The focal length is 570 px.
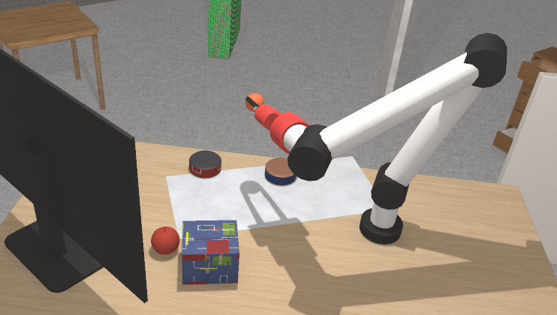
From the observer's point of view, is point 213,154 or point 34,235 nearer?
point 34,235

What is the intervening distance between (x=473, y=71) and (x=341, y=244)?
501mm

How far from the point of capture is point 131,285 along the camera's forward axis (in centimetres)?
105.0

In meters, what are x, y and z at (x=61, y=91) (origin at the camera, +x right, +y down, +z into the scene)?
(-0.359, -0.110, 0.924)

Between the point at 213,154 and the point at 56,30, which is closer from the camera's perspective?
the point at 213,154

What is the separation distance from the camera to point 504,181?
212.3 cm

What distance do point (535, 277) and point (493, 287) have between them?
4.44 inches

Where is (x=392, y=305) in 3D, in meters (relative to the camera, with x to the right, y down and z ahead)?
(0.238, 0.308, 1.186)

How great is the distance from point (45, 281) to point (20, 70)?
1.431ft

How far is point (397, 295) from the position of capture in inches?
47.66

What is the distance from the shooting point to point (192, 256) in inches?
44.72

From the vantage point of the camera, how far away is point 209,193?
4.689 ft

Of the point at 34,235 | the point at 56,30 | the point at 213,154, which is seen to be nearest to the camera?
the point at 34,235

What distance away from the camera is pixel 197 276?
1.172m

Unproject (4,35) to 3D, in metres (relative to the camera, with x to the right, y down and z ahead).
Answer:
(-1.289, -0.573, 2.620)

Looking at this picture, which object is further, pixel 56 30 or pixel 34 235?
pixel 56 30

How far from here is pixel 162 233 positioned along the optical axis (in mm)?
1220

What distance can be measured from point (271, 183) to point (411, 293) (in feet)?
1.513

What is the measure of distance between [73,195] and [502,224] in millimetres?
1017

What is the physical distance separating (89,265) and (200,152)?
0.446 m

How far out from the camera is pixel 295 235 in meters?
1.334

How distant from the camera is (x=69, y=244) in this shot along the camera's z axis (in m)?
1.234

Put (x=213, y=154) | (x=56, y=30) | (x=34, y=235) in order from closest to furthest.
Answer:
(x=34, y=235), (x=213, y=154), (x=56, y=30)
